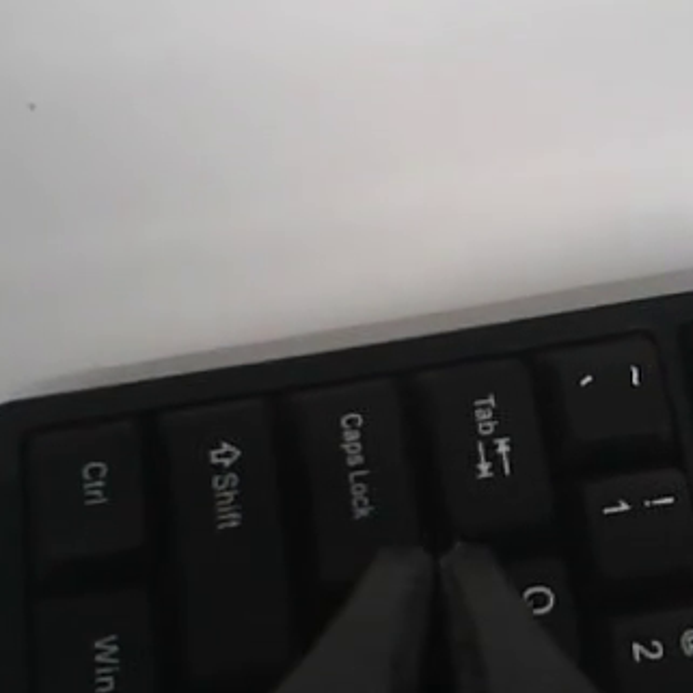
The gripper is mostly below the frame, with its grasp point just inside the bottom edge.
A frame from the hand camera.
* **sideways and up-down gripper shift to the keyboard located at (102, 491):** 0.047 m left and 0.006 m up
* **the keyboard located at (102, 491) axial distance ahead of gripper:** 0.037 m
